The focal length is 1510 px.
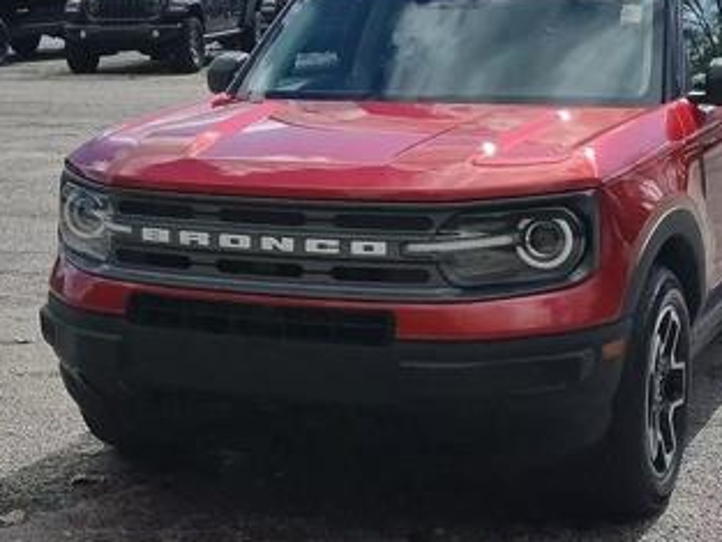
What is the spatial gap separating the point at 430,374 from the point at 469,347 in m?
0.13

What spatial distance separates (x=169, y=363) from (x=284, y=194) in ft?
2.00

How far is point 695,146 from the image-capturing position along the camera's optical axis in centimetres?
531

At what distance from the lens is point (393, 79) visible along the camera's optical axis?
17.9 ft

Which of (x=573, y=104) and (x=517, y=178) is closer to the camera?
(x=517, y=178)

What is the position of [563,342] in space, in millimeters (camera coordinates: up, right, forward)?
(-201, 572, 4275)

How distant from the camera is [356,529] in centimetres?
482

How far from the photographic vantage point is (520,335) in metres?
4.23

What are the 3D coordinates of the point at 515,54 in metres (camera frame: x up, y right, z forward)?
(0.78, 0.56, 5.44)

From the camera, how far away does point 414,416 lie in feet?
13.9

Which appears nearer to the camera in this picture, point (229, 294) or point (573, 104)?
point (229, 294)

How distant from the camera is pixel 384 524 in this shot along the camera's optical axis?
485 centimetres

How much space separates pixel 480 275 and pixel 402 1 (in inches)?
72.3

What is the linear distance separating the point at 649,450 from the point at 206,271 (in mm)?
1493

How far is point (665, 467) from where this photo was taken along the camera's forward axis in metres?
4.94

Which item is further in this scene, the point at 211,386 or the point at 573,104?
the point at 573,104

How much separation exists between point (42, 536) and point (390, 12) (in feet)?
7.71

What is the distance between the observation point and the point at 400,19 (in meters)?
5.71

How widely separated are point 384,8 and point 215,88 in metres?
0.79

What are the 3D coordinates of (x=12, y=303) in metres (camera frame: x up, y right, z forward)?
(-0.17, -1.85, 8.00)

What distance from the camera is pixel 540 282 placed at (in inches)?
169
